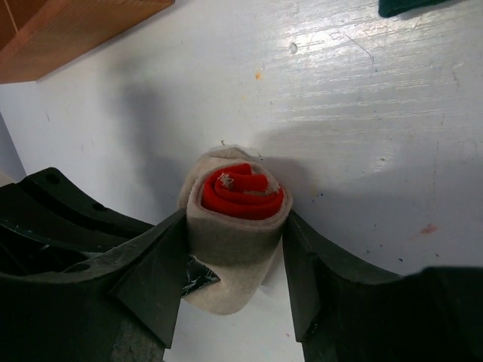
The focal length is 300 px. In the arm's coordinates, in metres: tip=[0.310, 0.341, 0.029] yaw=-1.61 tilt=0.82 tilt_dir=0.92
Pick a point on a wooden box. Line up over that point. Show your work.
Wooden box: at (44, 33)
Where the gripper would land: (236, 216)
Offset right in the image ≈ -0.115 m
Offset up in the image ≈ 0.084 m
Image right, in the arm's axes = (cos(yaw), sin(yaw)) = (cos(-1.61), sin(-1.61)) = (-0.039, -0.999)
Image up, in the arm's axes = (-sin(yaw), cos(yaw)) = (0.999, -0.039)
Move = offset right × image right + offset up × image up = -0.115 × (-0.039, -0.999) + 0.084 × (0.999, -0.039) = (0.088, 0.112) m
Target = tip + move = (0.310, 0.341) + (0.088, 0.112) = (0.398, 0.453) m
Length of the move = √(0.088² + 0.112²) = 0.142 m
Lined up before moving (within 0.02 m)? 0.142 ≥ 0.02, so no
